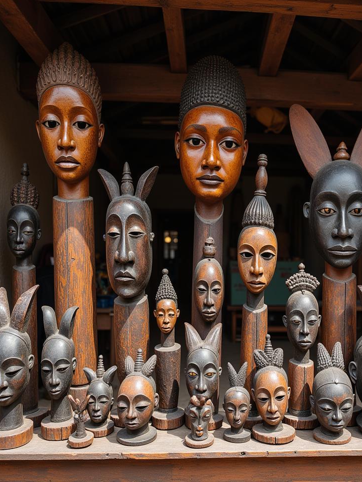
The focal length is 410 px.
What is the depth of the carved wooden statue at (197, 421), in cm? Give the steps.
Endpoints: (199, 396), (198, 448)
True size ≈ 23.1 cm
Size in pixels = sqrt((199 - 198)^2 + (448 - 396)^2) = 52 px
Depth = focal length * true size / size in pixels = 410 * 23.1 / 52 = 182.1 cm
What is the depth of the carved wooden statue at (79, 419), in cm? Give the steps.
Endpoints: (86, 395), (86, 447)
True size ≈ 22.9 cm
Size in pixels = 447 - 395 = 52 px
Depth = focal length * true size / size in pixels = 410 * 22.9 / 52 = 180.6 cm
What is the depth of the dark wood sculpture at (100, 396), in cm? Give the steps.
Endpoints: (101, 355), (96, 437)
True size ≈ 38.3 cm
Size in pixels = sqrt((101 - 96)^2 + (437 - 355)^2) = 82 px
Depth = focal length * true size / size in pixels = 410 * 38.3 / 82 = 191.5 cm
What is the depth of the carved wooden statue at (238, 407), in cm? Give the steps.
Endpoints: (243, 363), (243, 443)
True size ≈ 36.0 cm
Size in pixels = 443 - 363 = 80 px
Depth = focal length * true size / size in pixels = 410 * 36.0 / 80 = 184.5 cm
